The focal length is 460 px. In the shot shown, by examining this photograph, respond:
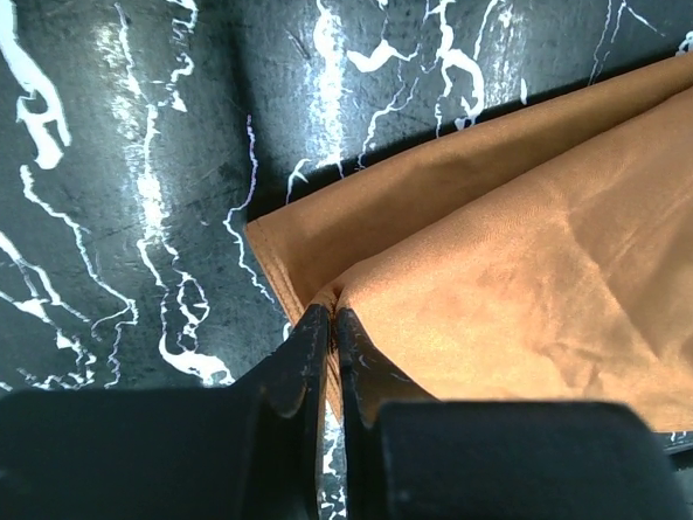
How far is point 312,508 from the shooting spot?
6.7cm

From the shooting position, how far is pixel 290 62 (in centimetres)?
14.9

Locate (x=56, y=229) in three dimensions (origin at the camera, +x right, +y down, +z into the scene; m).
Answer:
(-0.104, -0.011, 0.161)

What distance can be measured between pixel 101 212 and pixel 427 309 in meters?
0.141

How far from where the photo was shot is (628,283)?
239 millimetres

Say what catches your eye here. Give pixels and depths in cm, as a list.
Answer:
- napkin [527, 277]: 22.1 cm

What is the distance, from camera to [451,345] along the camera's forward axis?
23.2 cm

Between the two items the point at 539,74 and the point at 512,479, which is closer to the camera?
the point at 512,479

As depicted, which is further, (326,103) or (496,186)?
(496,186)

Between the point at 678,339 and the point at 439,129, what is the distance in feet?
0.687

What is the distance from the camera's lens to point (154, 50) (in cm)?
13.8

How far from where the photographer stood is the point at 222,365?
0.704 feet

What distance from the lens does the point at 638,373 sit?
0.916 feet

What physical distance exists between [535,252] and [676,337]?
128mm

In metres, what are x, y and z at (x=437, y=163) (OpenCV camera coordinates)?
(0.036, -0.038, 0.178)

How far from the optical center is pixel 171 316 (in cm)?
19.3

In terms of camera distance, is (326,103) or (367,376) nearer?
(367,376)

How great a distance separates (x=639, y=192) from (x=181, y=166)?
7.73 inches
